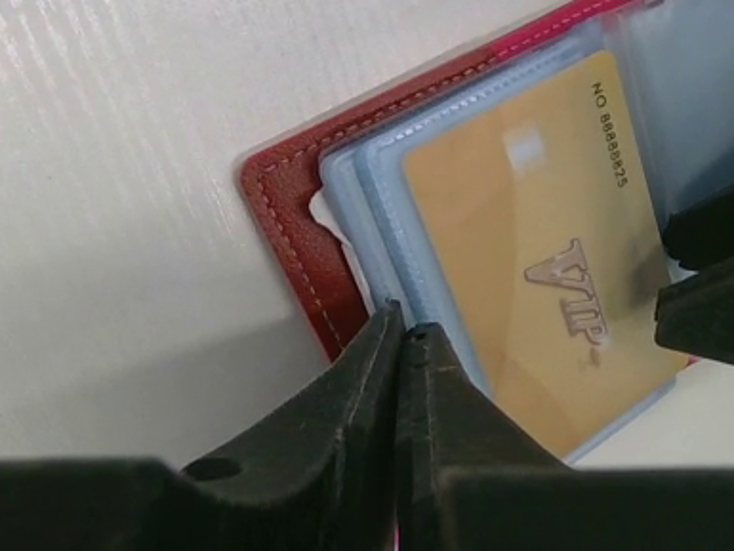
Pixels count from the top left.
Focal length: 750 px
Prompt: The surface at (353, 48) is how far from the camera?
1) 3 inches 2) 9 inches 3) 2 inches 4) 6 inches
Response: 4) 6 inches

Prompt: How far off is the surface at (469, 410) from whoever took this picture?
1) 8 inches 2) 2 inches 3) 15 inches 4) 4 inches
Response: 4) 4 inches

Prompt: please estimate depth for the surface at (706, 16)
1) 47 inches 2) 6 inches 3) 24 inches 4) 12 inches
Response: 2) 6 inches

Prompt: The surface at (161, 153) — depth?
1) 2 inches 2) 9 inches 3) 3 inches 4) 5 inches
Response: 4) 5 inches

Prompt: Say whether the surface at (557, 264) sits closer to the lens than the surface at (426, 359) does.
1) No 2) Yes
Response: 1) No

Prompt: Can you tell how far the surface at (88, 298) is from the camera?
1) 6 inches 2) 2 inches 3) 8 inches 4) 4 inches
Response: 1) 6 inches

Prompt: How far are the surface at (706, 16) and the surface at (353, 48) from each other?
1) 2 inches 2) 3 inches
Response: 2) 3 inches

